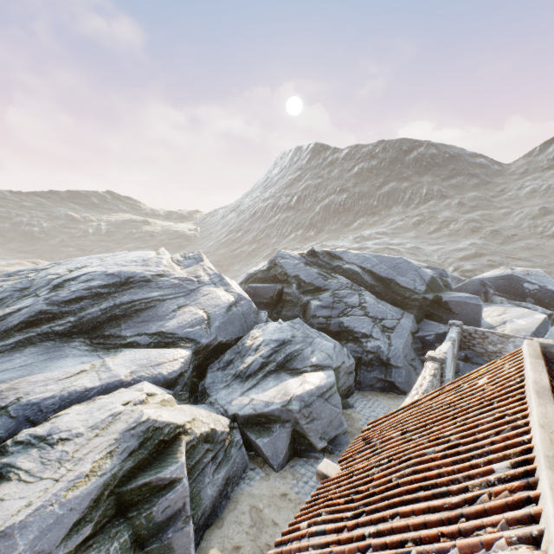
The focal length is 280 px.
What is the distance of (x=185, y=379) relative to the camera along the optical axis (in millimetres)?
11258

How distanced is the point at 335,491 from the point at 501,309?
21.3 meters

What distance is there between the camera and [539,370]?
413cm

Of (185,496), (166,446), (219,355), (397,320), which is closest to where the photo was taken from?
(185,496)

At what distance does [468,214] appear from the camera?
212 ft

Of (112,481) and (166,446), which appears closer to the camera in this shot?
(112,481)

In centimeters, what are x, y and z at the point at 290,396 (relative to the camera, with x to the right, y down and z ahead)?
(51, 460, 1062)

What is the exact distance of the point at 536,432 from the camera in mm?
2879

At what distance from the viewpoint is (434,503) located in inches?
116

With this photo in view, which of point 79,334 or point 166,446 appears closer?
point 166,446

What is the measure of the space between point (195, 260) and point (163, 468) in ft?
48.2

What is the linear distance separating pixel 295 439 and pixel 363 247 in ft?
138

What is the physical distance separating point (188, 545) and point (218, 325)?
8.29 m

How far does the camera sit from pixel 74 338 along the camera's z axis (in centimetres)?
1286

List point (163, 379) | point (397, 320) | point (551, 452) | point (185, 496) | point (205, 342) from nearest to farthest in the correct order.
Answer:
point (551, 452), point (185, 496), point (163, 379), point (205, 342), point (397, 320)

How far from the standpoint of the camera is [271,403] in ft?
34.4

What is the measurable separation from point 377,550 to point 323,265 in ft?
62.4

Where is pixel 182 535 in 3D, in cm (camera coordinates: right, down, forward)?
(-219, 598, 641)

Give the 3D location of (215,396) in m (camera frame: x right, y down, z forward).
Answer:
(-2.59, 5.08, 11.73)

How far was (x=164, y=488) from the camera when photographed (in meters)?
6.46

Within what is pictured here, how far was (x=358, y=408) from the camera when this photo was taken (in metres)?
13.3

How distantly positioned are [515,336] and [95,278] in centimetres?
2314
